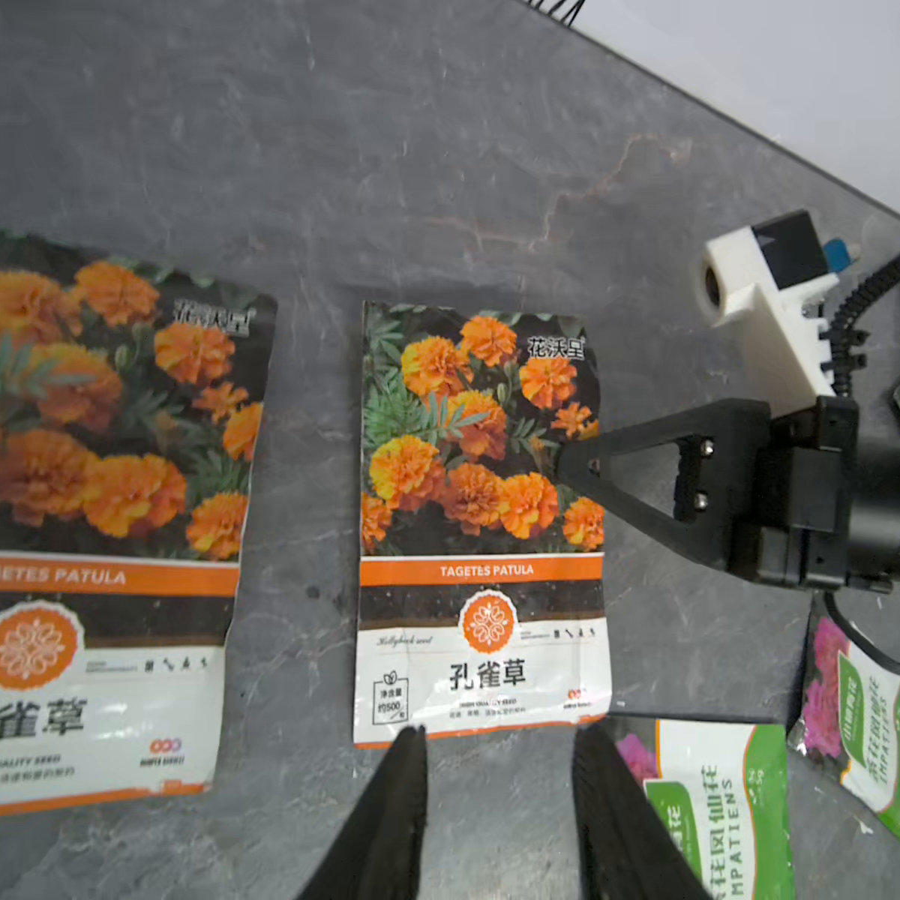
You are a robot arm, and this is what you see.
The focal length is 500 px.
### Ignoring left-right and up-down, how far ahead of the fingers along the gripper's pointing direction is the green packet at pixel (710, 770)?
114 mm

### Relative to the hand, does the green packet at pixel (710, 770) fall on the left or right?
right

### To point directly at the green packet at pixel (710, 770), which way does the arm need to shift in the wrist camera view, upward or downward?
down

